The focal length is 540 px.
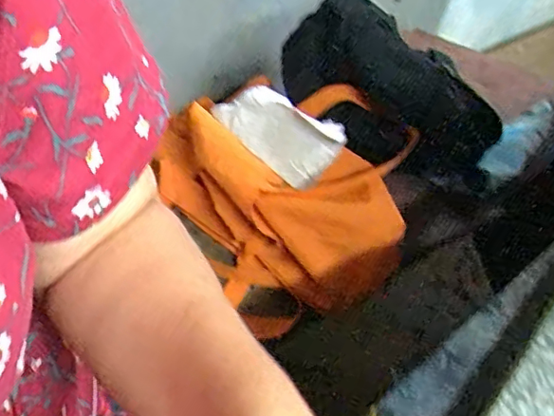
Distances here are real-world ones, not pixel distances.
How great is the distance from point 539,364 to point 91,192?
0.757 feet

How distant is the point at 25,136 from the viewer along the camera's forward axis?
0.21m

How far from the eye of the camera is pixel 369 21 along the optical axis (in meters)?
0.63

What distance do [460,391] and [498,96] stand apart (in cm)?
63.9

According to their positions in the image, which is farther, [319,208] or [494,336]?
[319,208]

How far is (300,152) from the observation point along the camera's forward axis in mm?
605

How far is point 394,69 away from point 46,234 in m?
0.48

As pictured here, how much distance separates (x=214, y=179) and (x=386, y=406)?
369 mm

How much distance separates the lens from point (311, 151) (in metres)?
0.60

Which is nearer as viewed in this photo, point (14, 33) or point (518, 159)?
point (14, 33)

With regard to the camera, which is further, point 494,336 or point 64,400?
point 64,400

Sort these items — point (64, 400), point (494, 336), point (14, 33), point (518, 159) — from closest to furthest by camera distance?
point (14, 33), point (494, 336), point (64, 400), point (518, 159)

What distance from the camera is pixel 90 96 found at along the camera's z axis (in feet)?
0.75

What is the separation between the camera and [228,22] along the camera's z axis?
2.414 ft

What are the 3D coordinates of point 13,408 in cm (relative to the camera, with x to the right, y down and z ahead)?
(-14.4, 11.0, 29.7)

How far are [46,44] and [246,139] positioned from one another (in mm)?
428

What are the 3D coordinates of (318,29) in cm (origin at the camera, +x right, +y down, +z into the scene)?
(5.3, -23.0, 70.3)

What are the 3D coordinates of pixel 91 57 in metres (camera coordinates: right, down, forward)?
(-0.076, -0.061, 0.222)

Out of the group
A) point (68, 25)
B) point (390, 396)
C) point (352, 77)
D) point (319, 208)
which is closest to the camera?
point (68, 25)

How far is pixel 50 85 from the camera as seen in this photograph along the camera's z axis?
8.00 inches

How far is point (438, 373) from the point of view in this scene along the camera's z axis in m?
0.28

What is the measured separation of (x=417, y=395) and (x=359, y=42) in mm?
488

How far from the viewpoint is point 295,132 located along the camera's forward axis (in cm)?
60.2
